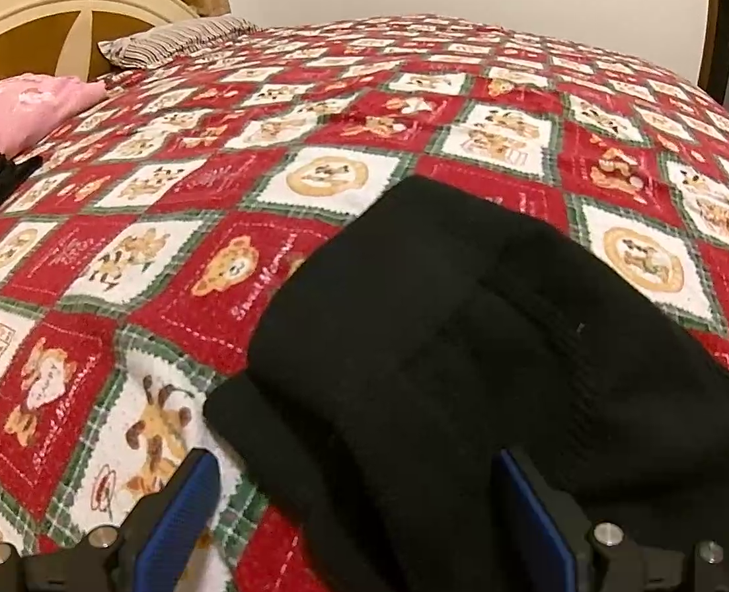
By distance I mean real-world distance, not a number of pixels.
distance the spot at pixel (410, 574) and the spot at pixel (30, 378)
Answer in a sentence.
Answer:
That's roughly 193 mm.
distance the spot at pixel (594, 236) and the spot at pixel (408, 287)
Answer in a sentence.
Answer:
That's roughly 133 mm.
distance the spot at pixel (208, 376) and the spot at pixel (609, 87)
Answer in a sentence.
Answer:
That's roughly 662 mm.
